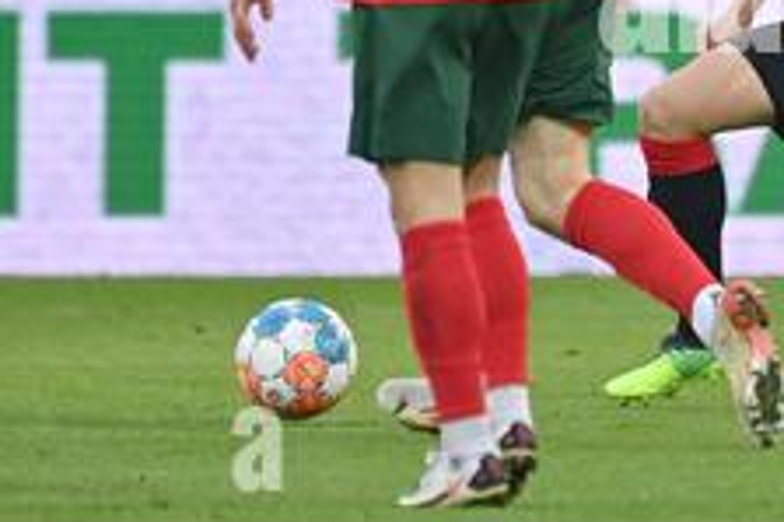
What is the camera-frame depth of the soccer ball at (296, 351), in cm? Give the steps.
Opposite edges: (233, 358), (359, 358)
True size parallel to the image plane ≈ 28.1 cm
Size in pixels = 359 - 233 = 126 px
Focal length ≈ 8310 px
Distance = focal length · true size / size in pixels = 8310 · 28.1 / 126 = 1853.3 cm
